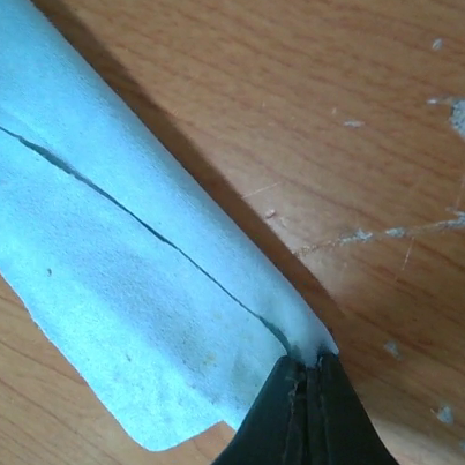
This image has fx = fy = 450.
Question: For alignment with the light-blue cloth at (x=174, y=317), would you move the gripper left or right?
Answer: Left

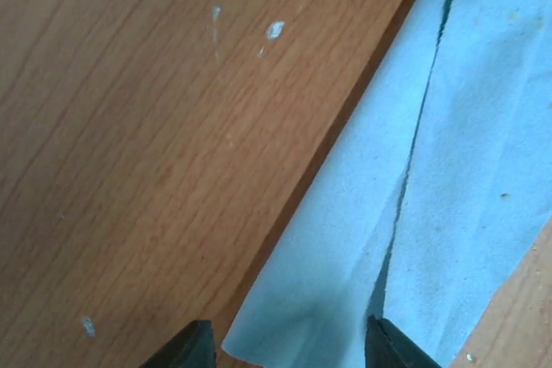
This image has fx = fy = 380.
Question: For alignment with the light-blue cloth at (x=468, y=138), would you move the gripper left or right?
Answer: Right

